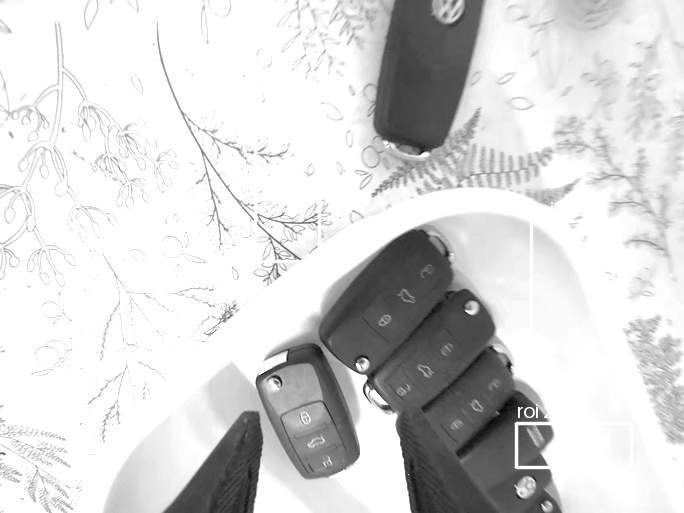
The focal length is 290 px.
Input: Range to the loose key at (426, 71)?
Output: 112 millimetres
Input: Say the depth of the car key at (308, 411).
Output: 129 millimetres
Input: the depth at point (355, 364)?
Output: 129 millimetres
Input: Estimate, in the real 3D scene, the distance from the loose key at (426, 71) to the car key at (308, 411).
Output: 141 millimetres
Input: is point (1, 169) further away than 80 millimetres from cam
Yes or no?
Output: yes
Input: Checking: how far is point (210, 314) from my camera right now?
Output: 129 millimetres
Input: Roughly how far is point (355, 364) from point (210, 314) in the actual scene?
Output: 69 millimetres
